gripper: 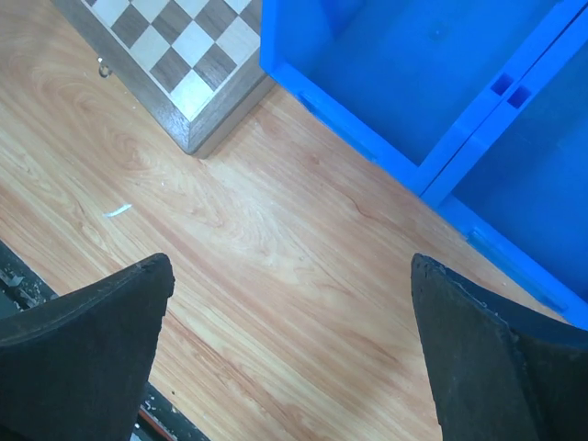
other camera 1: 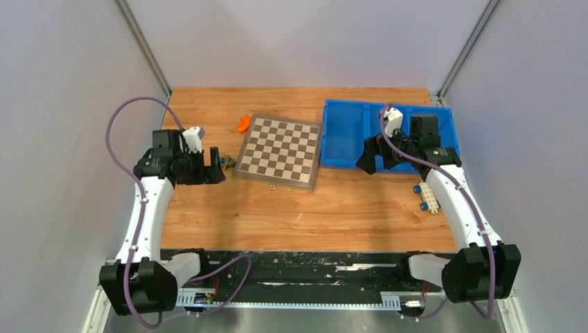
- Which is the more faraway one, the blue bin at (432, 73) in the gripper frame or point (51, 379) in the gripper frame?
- the blue bin at (432, 73) in the gripper frame
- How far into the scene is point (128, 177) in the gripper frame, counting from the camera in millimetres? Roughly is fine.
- 386 mm
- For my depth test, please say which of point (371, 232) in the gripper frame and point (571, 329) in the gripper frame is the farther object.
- point (371, 232) in the gripper frame
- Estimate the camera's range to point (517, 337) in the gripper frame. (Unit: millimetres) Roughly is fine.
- 72 mm
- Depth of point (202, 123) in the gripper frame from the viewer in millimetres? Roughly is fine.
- 338 mm
